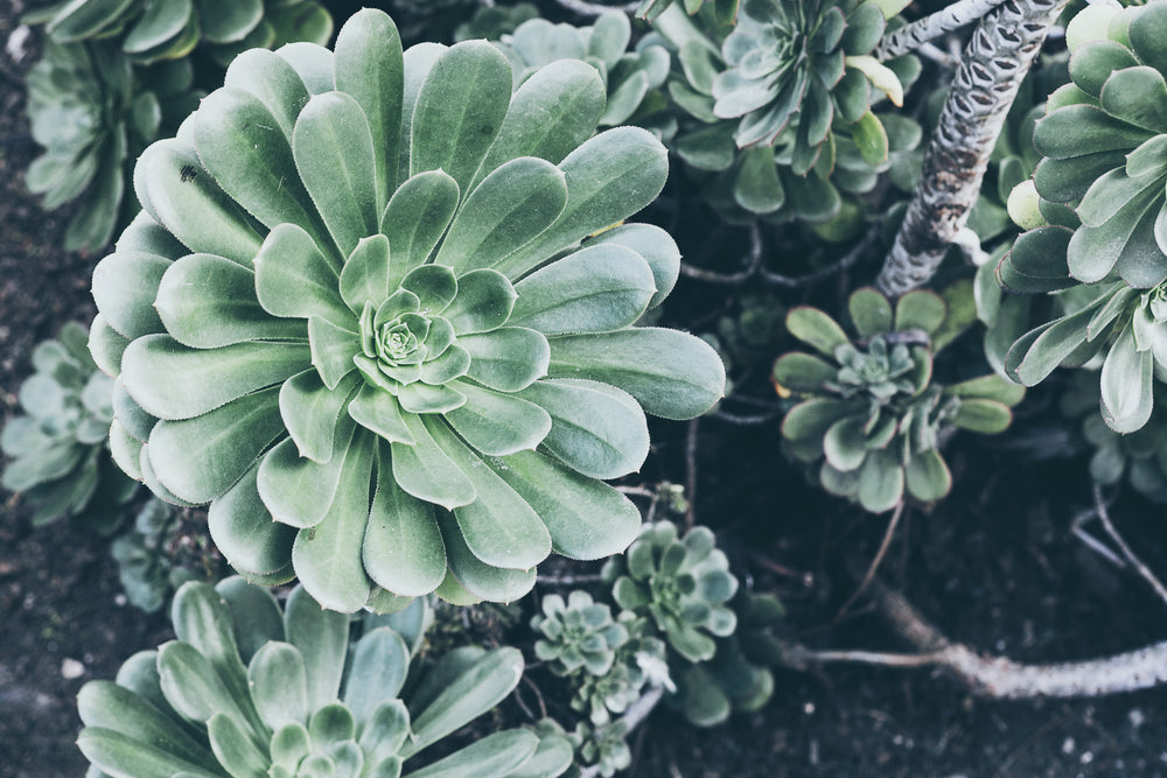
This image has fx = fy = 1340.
the large green succulent rosette at (395, 319) further than 21 cm from cam
Reply YES or NO.
=> YES
Could you check which is nearer to the camera, the point at (556, 427) or the point at (889, 482)?
=> The point at (556, 427)
Estimate the distance between the camera and the point at (573, 425). Measure in centimeters.
=> 43.7 cm
is the point at (188, 370) closer than 24 cm to the camera
Reply YES or NO.
=> NO
Estimate the true distance between the point at (889, 482) and the large green succulent rosette at (395, 319). Measure in centimeters.
=> 23.4 cm
